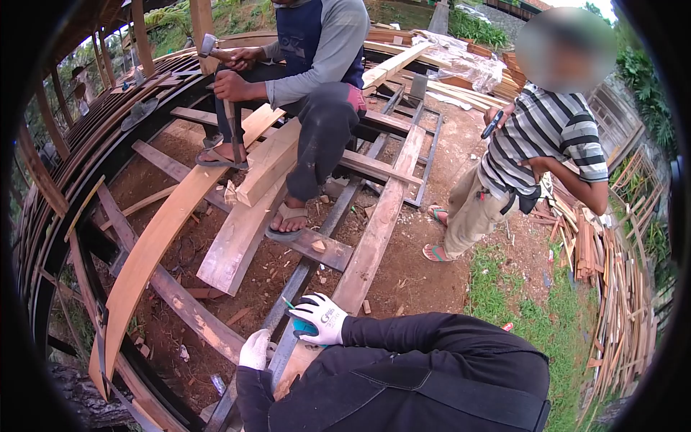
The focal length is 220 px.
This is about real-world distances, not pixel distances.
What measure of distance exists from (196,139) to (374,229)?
297.7 centimetres

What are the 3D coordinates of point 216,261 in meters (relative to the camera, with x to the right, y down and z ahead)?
(-0.390, 0.144, 0.558)

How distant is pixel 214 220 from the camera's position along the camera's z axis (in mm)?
1621

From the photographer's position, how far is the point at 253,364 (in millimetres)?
383

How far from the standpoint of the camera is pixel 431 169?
2070 millimetres

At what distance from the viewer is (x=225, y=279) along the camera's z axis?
0.535m

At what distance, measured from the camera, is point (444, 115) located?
279.1 cm

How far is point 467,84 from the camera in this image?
3.769 metres

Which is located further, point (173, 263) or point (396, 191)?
point (173, 263)

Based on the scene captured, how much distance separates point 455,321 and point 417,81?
3.085 metres

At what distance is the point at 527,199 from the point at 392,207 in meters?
0.610

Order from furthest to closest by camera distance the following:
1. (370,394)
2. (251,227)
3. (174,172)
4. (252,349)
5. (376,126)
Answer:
1. (376,126)
2. (174,172)
3. (251,227)
4. (252,349)
5. (370,394)

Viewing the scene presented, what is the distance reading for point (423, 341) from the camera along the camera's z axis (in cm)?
35.6

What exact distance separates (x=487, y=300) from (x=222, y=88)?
6.461 ft

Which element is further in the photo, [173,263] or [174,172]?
[173,263]

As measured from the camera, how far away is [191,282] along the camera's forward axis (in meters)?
1.324

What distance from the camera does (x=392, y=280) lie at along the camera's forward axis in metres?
1.414

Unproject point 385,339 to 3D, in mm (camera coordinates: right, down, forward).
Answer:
(76, 263, 400)

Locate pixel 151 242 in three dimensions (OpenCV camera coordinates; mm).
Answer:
(-812, 124, 629)

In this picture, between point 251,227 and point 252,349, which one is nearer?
point 252,349

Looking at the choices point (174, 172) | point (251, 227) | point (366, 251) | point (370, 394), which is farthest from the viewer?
point (174, 172)

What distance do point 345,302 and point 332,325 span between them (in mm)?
174

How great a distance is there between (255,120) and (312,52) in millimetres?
723
